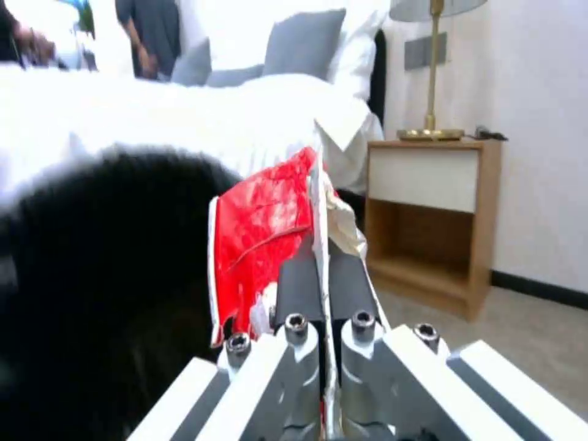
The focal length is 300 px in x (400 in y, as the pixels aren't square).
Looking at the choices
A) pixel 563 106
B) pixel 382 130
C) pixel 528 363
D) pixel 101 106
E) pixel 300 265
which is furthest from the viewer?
pixel 382 130

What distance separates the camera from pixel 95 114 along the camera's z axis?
514 millimetres

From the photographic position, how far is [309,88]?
100.3 centimetres

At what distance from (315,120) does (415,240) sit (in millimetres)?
666

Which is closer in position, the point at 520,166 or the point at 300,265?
the point at 300,265

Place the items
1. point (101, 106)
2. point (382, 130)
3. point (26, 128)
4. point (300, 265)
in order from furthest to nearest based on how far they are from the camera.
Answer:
point (382, 130) > point (101, 106) > point (26, 128) > point (300, 265)

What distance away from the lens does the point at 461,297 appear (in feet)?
3.25

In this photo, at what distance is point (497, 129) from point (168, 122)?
115.9 centimetres

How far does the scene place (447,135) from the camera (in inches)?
40.03

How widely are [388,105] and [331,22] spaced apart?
0.39 meters

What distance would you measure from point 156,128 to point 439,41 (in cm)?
115.4

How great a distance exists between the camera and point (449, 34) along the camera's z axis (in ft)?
3.96

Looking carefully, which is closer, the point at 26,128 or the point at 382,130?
the point at 26,128

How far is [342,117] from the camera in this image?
926mm

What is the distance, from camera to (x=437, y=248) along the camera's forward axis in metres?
1.26

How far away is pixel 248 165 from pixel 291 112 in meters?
0.23

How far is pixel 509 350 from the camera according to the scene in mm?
845

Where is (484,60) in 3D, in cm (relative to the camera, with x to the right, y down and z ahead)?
(72.5, -44.8, 113.8)

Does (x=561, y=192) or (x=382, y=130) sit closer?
(x=561, y=192)

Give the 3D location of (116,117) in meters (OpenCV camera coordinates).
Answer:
(-0.318, -0.134, 0.539)

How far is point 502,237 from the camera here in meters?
1.16

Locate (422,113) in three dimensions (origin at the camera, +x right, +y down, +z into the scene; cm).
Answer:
(55.8, -33.8, 130.0)

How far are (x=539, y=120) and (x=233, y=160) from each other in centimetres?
106.8
